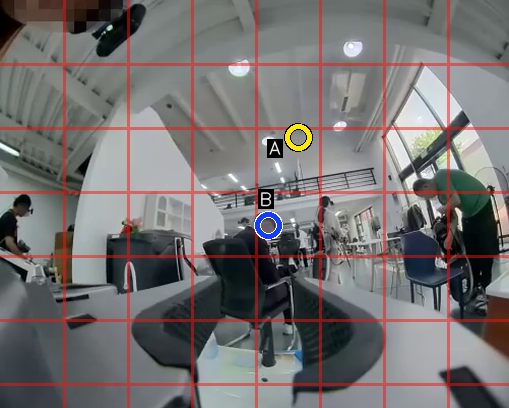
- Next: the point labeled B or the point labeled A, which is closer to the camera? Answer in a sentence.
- In this photo, of the point labeled B and the point labeled A, the one closer to the camera is the point labeled B.
